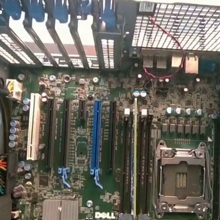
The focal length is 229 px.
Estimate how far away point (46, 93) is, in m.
0.307
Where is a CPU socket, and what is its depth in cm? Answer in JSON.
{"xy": [182, 176], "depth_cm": 30.7}
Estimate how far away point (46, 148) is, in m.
0.294
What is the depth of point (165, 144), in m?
0.310
